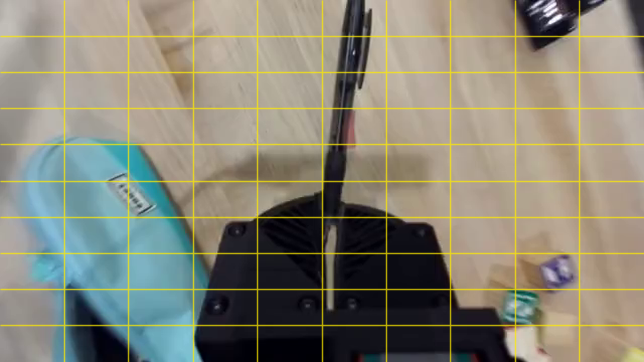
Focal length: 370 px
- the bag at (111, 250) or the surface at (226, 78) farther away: surface at (226, 78)
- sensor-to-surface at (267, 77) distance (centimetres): 31
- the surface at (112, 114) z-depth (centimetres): 30
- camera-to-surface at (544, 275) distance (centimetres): 32
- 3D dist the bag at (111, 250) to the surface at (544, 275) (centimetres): 34
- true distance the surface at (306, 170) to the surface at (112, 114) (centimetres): 16
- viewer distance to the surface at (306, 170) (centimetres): 32
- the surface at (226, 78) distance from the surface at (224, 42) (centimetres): 3
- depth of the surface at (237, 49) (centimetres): 31
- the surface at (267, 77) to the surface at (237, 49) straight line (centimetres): 3
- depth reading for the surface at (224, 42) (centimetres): 30
